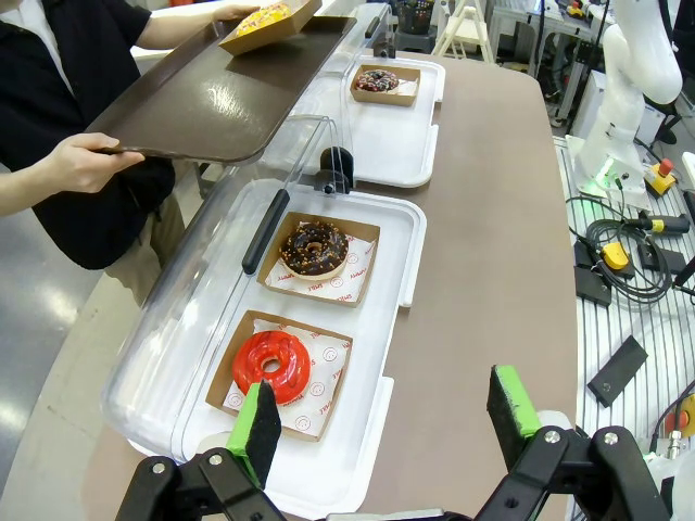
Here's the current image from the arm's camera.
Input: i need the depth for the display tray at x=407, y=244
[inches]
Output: 22.3
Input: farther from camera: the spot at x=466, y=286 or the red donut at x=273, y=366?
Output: spot at x=466, y=286
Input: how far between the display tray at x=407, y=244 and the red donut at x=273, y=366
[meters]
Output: 0.259
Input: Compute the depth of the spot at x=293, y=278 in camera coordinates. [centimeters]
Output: 52.6
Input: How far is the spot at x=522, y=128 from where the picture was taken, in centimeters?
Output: 74.9
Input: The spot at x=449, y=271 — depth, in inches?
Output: 21.7
